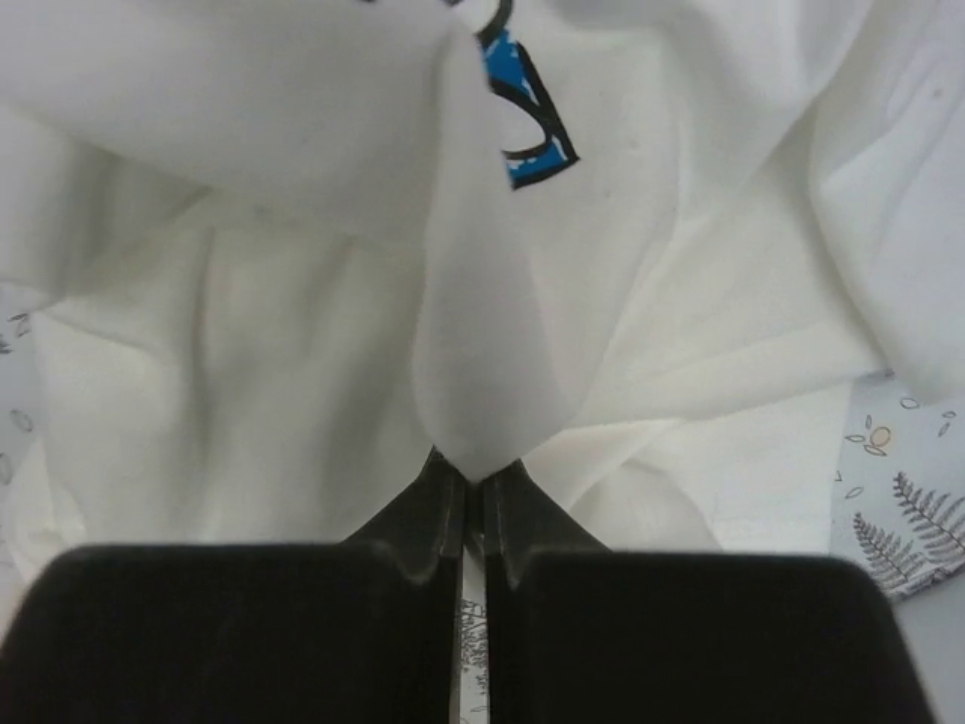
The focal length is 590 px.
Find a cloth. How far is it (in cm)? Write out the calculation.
Position in the image: (273, 240)
Edge pixels: (20, 288), (876, 268)
Size in pixels = sqrt((876 - 20)**2 + (288 - 268)**2) = 856 px
Actual size ~ 20.3 cm
Distance = focal length * actual size / size in pixels = 590 * 20.3 / 856 = 14.0 cm
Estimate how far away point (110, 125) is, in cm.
10.0
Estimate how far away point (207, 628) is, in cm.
3.2
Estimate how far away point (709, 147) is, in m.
0.14
